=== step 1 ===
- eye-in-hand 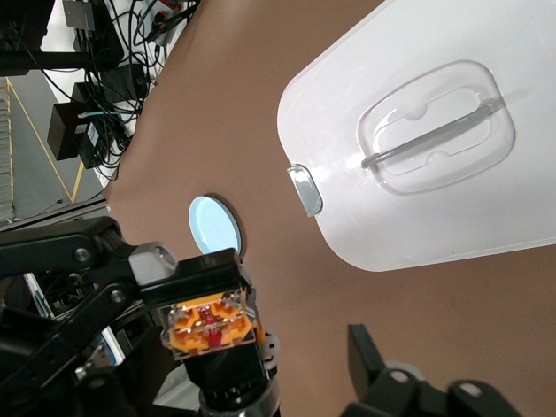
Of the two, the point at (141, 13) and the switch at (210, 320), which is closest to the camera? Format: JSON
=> {"result": "switch at (210, 320)"}
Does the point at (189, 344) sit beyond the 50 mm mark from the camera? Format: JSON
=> {"result": true}
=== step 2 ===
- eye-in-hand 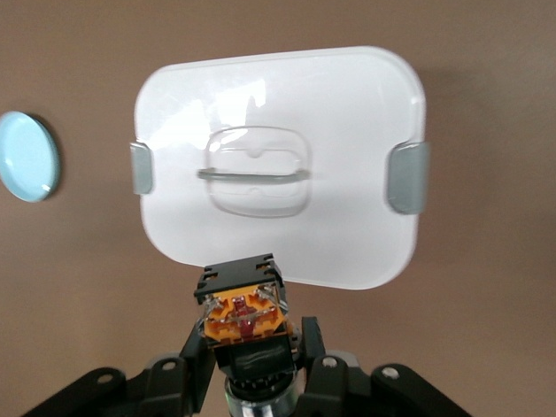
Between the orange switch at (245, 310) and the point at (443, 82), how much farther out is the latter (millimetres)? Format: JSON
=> {"result_mm": 288}
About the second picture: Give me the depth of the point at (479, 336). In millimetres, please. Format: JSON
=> {"result_mm": 460}
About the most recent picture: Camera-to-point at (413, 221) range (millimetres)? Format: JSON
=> {"result_mm": 323}
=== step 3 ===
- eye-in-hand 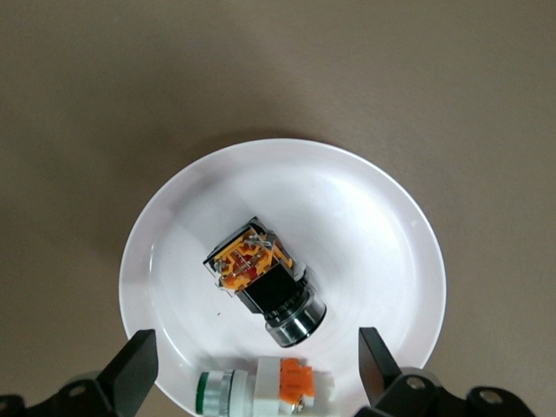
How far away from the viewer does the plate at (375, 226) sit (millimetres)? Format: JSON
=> {"result_mm": 197}
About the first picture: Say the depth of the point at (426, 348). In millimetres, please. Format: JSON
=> {"result_mm": 555}
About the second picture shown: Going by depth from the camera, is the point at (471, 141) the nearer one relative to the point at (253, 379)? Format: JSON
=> {"result": false}
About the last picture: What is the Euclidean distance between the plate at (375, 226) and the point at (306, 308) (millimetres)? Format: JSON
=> {"result_mm": 62}
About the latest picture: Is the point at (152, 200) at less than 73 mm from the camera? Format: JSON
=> {"result": false}
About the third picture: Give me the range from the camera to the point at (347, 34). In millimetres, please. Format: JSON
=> {"result_mm": 180}
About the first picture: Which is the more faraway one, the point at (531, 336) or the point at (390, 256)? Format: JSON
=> {"result": "point at (531, 336)"}
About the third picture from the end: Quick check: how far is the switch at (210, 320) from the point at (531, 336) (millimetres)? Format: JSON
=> {"result_mm": 502}
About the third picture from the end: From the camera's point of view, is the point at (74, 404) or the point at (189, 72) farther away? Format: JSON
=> {"result": "point at (189, 72)"}
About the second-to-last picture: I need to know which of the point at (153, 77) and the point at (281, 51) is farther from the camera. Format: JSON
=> {"result": "point at (281, 51)"}
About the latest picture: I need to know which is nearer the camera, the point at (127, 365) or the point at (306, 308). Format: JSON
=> {"result": "point at (127, 365)"}
